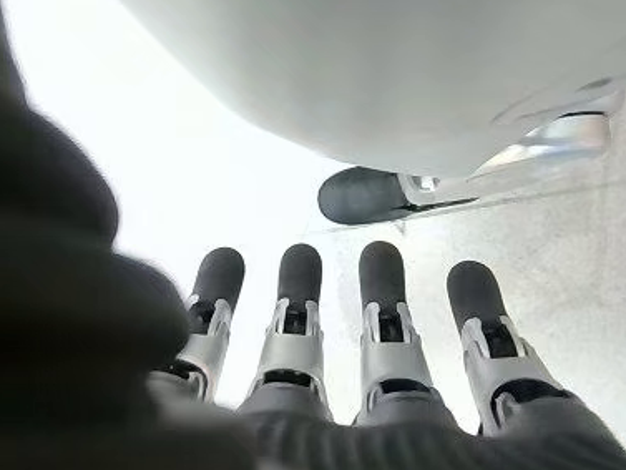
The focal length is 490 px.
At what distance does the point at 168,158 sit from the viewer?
0.606 m

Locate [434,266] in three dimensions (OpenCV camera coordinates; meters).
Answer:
(0.138, 0.036, 0.569)

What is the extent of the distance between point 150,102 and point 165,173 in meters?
0.086

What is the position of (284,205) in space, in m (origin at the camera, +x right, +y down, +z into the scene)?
(-0.035, -0.037, 0.598)

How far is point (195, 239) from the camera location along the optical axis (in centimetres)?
61.0

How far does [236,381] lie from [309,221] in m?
0.226

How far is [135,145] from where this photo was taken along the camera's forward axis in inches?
23.96

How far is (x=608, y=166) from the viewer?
0.551 metres

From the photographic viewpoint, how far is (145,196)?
0.612 meters

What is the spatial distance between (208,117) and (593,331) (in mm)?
514

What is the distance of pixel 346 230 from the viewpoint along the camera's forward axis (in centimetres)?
59.5

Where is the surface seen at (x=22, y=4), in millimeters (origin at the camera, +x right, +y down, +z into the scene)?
(-353, -280, 605)

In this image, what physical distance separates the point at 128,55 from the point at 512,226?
0.490 meters

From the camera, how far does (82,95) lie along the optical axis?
60.9 centimetres

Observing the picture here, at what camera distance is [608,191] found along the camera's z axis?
0.560m

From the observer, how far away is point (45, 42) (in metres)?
0.607
